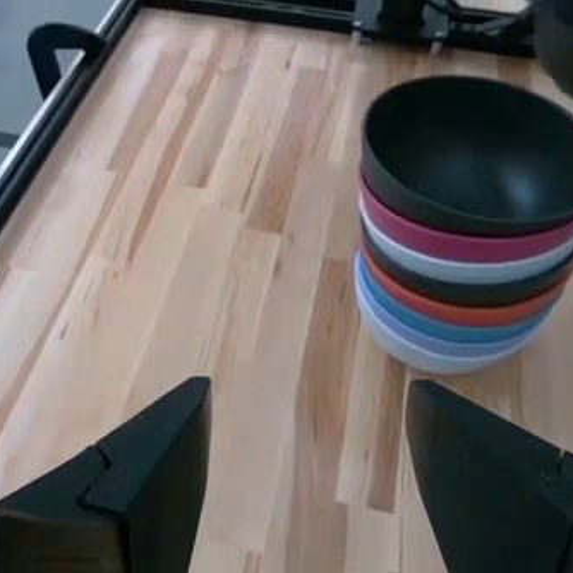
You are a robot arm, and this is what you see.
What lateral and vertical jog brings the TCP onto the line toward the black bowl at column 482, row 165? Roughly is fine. 15 cm right; 2 cm up
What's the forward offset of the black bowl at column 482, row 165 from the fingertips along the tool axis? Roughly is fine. 32 cm
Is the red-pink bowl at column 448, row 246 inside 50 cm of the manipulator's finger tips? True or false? true
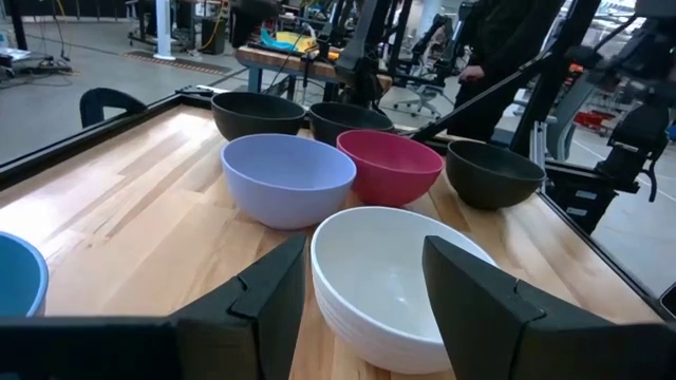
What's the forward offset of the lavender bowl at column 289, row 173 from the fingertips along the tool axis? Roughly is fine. 34 cm
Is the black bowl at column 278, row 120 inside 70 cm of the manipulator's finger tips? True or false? true
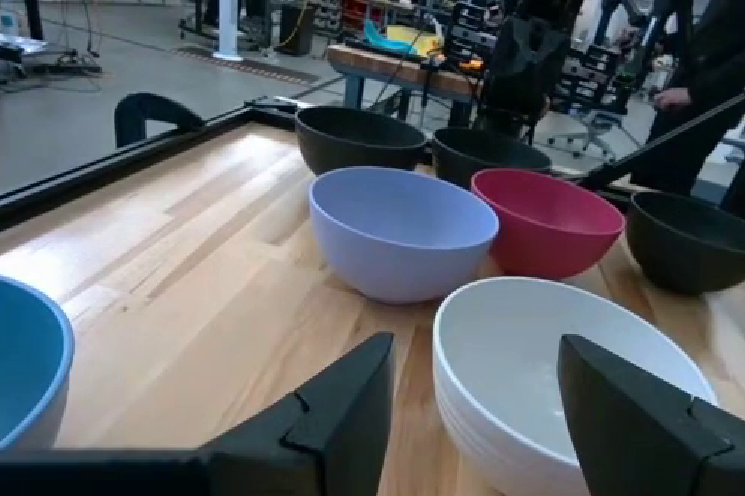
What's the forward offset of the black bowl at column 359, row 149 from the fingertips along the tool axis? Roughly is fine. 42 cm
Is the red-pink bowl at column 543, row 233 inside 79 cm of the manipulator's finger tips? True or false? true
